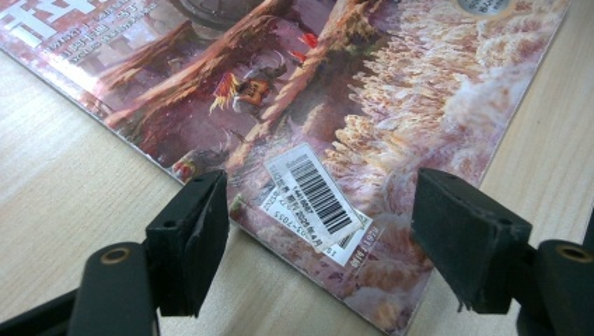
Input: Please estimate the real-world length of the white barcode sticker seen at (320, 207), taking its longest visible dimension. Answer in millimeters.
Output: Probably 38 mm.
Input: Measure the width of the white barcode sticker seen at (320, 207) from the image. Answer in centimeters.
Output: Around 1.9 cm across.
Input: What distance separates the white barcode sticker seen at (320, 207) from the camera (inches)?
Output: It's about 4.3 in away.
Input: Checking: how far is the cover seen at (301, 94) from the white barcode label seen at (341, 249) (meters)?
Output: About 0.068 m, straight-line.
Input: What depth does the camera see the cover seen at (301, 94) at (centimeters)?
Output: It's roughly 13.3 cm from the lens.
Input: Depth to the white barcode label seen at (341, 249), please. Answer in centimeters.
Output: Somewhere near 10.4 cm.
